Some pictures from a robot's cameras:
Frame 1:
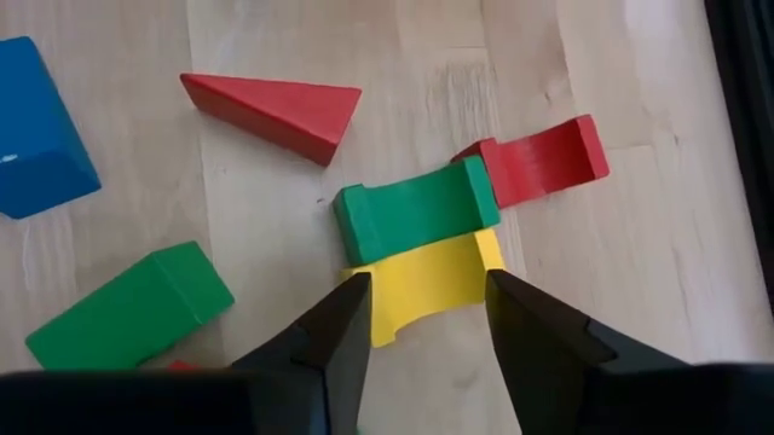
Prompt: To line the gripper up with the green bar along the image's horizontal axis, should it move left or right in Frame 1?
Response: Left.

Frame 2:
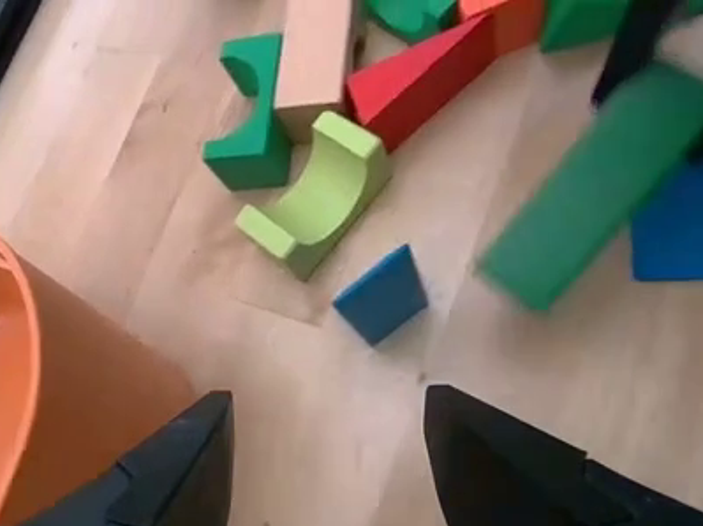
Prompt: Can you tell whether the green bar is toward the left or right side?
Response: Right.

